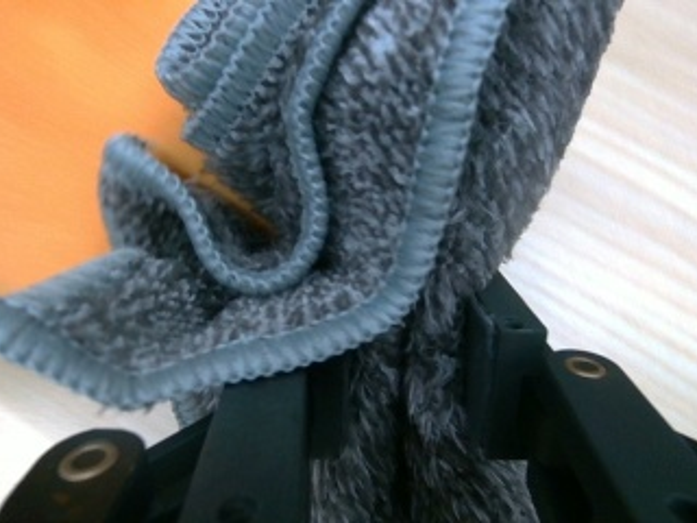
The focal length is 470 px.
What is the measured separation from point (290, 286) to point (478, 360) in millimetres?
35

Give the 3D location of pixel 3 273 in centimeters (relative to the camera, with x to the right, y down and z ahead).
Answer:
(-11.1, 0.4, 15.2)

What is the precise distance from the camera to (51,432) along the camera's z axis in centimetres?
14.4

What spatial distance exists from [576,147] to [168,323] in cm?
17.2

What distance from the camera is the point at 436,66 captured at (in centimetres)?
6.8

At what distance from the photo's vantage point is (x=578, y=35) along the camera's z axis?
7.2 cm

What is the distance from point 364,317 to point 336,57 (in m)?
0.041

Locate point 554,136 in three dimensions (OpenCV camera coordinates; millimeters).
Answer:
(34, -21, 78)

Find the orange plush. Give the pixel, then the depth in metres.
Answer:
[3,120], 0.168 metres

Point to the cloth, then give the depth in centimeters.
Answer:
(386, 140), 7.3 centimeters

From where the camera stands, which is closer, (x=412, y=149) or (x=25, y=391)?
(x=412, y=149)

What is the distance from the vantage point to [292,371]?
74 mm

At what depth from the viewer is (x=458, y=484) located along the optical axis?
0.083 m

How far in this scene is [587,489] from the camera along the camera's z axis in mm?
54

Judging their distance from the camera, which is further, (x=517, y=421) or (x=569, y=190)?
(x=569, y=190)

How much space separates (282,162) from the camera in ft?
0.279

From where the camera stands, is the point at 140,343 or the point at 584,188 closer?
the point at 140,343

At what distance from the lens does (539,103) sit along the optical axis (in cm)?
7.4

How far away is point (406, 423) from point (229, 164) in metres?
0.059
